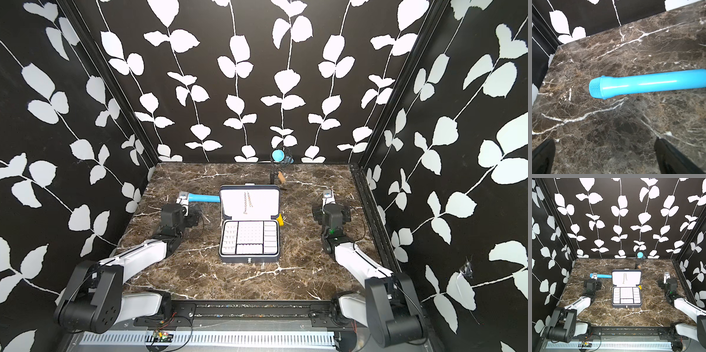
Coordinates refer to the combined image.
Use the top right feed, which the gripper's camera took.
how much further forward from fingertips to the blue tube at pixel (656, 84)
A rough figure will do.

11 cm along the approach axis.

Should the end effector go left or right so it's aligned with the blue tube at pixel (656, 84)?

Right, judging by the image.

